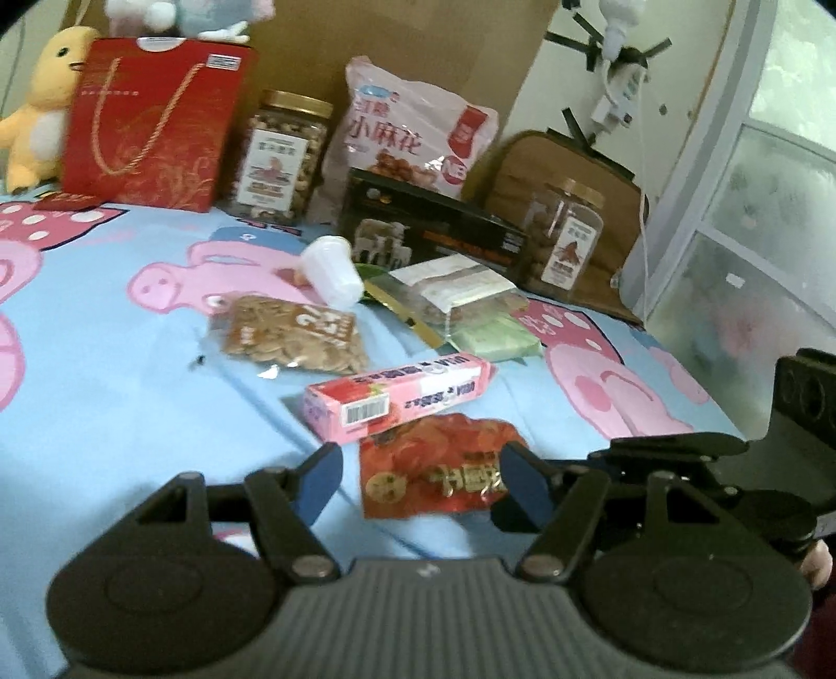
**For my lab report, what is the width of the pink snack bag @ (346, 409)?**
~29 millimetres

**Work out how far the pink snack bag @ (346, 409) is from the camera's viewpoint.**
~170 millimetres

